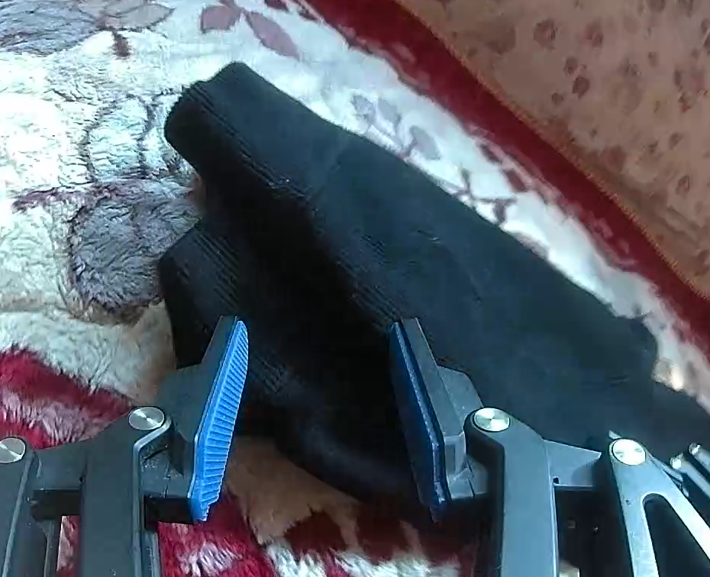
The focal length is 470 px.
Q1. Work out how far the surface at x=637, y=133 is from the surface at x=45, y=263.
A1. 55 cm.

Q2. Report the depth value at the surface at x=260, y=150.
A2. 13 cm.

Q3. Between the surface at x=221, y=5 and the surface at x=20, y=270, how far is it?
A3. 23 cm.

